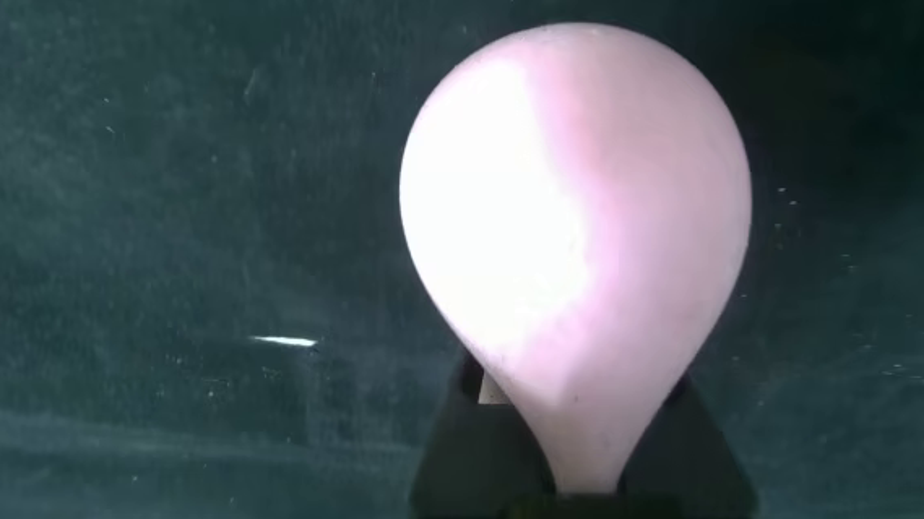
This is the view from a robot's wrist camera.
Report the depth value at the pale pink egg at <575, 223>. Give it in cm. Somewhere near 7.3 cm.
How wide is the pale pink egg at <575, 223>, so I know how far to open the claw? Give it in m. It measures about 0.056 m.
